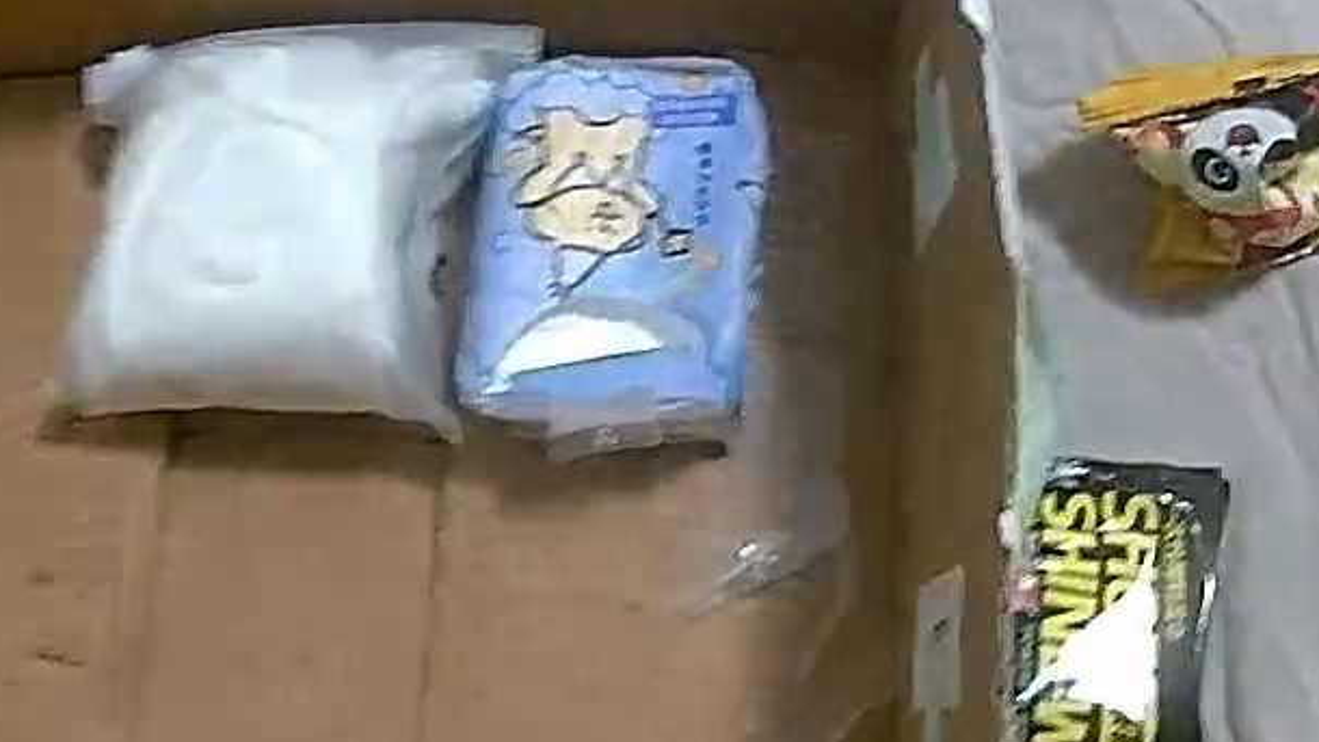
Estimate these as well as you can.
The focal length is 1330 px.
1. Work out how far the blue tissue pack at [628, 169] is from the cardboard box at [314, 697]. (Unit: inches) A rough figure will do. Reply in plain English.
Between the blue tissue pack at [628, 169] and the cardboard box at [314, 697], the distance is 6 inches.
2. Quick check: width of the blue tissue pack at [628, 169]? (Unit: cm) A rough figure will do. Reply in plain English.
Width-wise, the blue tissue pack at [628, 169] comes in at 7 centimeters.
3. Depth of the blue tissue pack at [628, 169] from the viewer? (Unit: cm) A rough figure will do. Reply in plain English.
The range from the camera to the blue tissue pack at [628, 169] is 33 centimeters.
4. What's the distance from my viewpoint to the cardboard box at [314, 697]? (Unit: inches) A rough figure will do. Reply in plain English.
In this image, the depth of the cardboard box at [314, 697] is roughly 13 inches.
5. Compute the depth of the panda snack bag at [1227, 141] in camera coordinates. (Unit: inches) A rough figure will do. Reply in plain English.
The depth of the panda snack bag at [1227, 141] is 12 inches.
